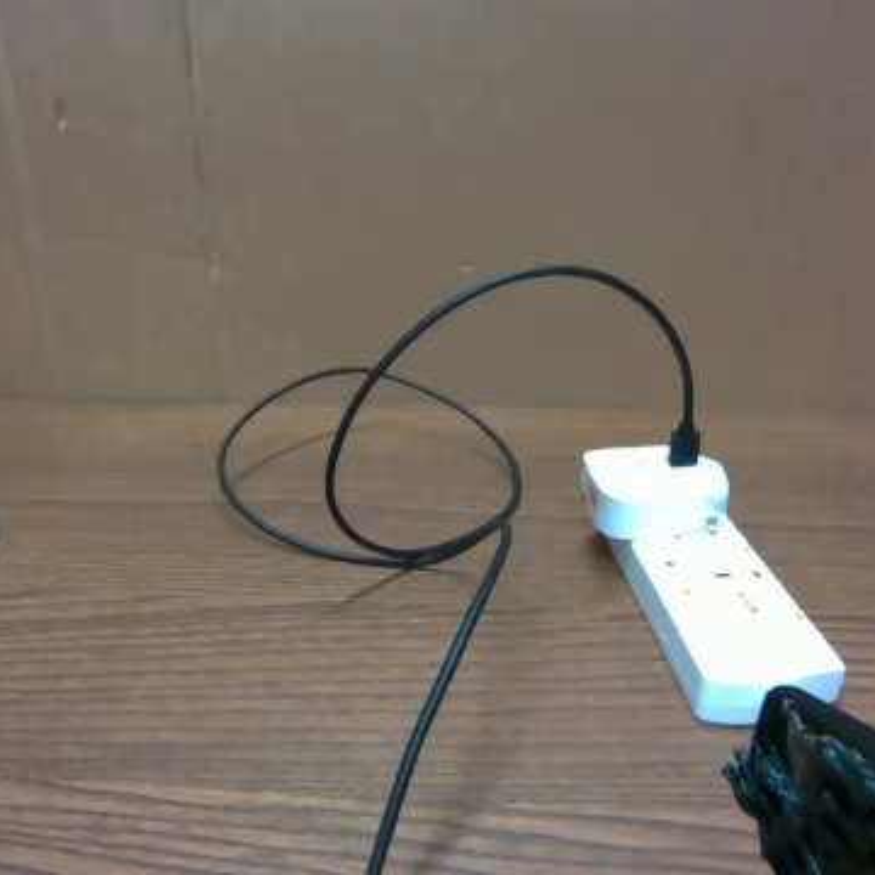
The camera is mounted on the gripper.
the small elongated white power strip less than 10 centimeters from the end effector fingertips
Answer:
no
